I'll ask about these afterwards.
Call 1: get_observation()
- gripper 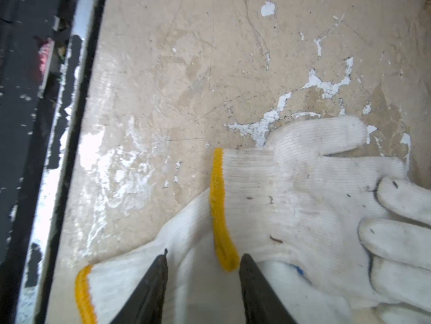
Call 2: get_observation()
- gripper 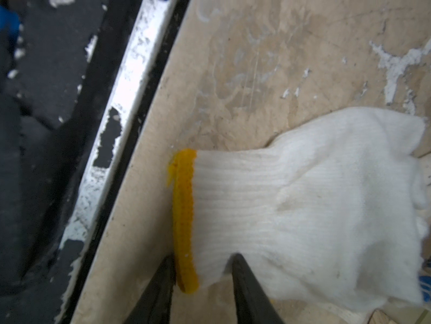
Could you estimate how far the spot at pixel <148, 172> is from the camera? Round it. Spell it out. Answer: eight centimetres
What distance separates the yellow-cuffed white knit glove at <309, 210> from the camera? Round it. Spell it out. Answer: ten centimetres
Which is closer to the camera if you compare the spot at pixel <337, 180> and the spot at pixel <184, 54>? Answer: the spot at pixel <184, 54>
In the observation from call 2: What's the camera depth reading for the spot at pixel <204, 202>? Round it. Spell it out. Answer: eight centimetres
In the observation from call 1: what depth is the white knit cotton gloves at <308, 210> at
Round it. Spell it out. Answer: fourteen centimetres
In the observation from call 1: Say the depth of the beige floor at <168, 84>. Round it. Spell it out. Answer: thirteen centimetres
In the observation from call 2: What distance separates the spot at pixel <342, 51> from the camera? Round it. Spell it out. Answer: eleven centimetres
